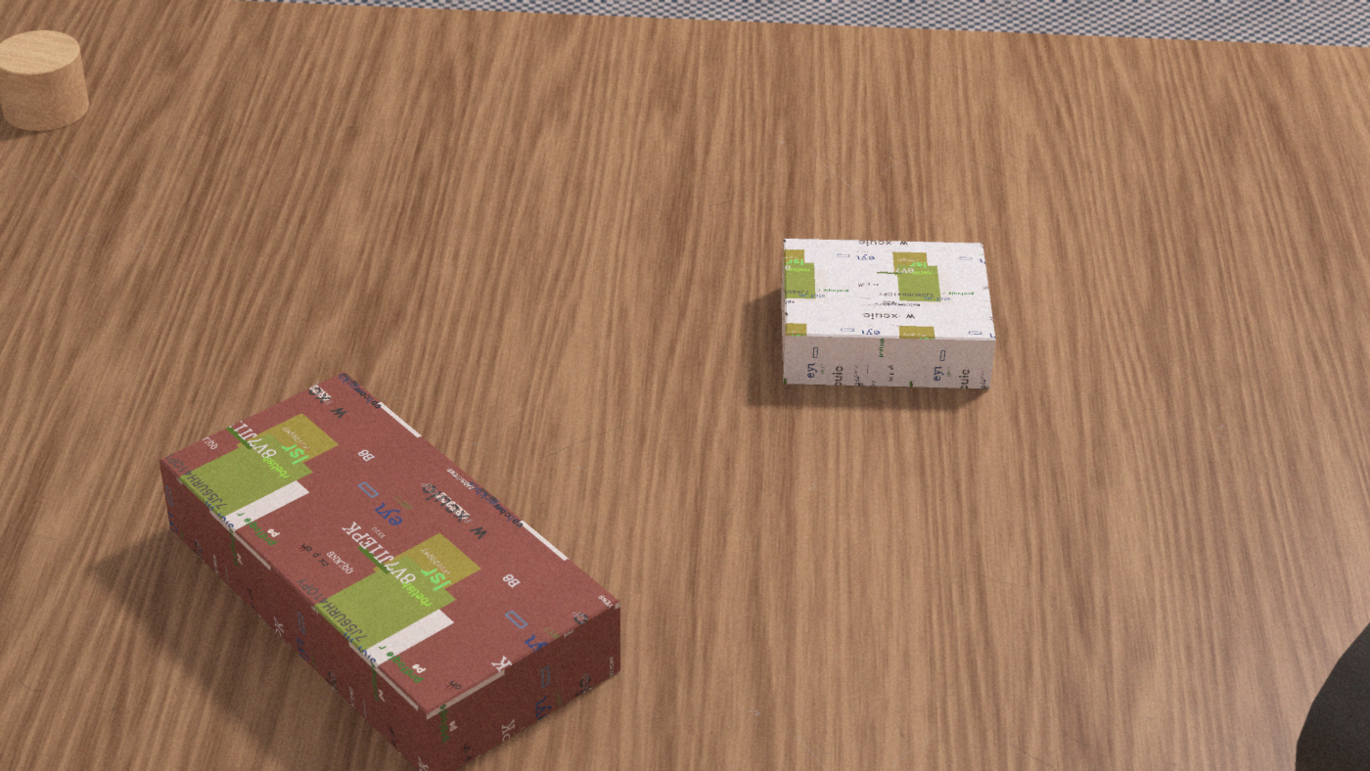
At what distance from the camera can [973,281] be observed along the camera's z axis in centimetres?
103.5

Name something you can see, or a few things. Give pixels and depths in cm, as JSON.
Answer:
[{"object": "box", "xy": [886, 314], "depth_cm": 101.5}]

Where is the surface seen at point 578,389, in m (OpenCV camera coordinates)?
(-0.046, 0.002, 1.016)

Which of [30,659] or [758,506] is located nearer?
[30,659]

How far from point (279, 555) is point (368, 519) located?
0.122ft

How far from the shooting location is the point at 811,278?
3.395 feet

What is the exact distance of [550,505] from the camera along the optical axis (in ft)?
3.140

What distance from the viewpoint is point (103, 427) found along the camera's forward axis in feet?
3.254

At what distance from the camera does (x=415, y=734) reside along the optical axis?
2.727 ft

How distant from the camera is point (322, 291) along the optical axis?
1.069 m

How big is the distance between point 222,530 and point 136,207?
0.905ft

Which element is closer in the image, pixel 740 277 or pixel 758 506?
pixel 758 506

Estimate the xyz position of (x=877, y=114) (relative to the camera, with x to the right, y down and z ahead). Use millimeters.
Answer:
(98, -137, 1193)

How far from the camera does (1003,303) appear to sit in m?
1.069

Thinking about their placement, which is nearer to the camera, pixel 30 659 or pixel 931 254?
pixel 30 659

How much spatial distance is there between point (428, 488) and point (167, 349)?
18.8 centimetres

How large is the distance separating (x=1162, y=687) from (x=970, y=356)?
0.613 feet

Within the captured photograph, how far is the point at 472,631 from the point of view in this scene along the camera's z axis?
0.847 m
